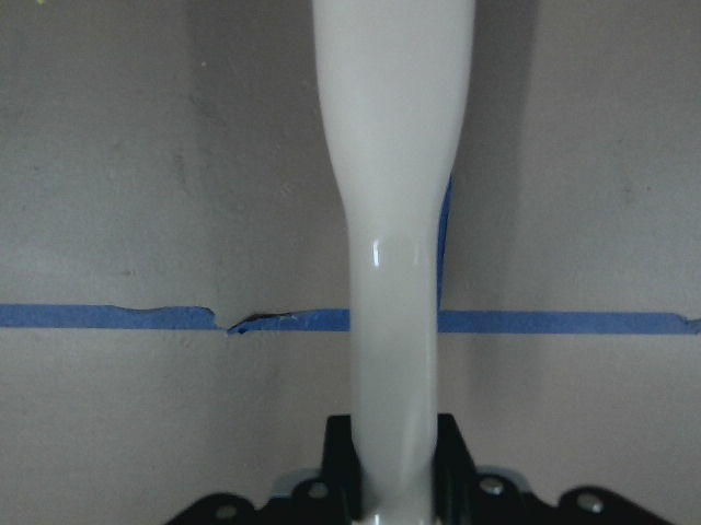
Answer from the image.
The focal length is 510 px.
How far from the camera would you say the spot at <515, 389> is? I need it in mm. 215 mm, roughly.
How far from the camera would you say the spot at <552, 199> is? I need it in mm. 187 mm, roughly.
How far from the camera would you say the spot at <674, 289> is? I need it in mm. 202 mm, roughly.
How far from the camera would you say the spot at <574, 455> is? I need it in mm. 229 mm, roughly.
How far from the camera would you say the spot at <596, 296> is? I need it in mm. 202 mm, roughly.
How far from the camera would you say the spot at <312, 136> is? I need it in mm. 176 mm, roughly.
